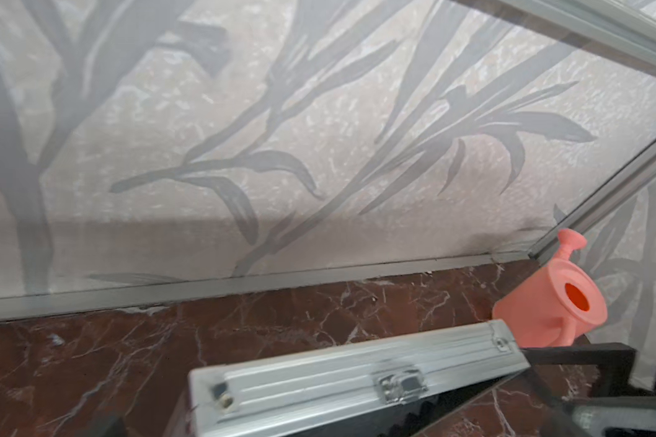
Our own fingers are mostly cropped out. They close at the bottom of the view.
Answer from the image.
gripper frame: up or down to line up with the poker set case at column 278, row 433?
Down

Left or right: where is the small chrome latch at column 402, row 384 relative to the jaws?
Right

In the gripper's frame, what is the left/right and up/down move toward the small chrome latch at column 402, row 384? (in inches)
Right: 1 inch and down: 4 inches

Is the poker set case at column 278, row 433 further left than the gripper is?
Yes

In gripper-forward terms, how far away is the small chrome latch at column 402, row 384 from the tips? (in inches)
4 inches

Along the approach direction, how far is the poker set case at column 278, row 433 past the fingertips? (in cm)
6 centimetres

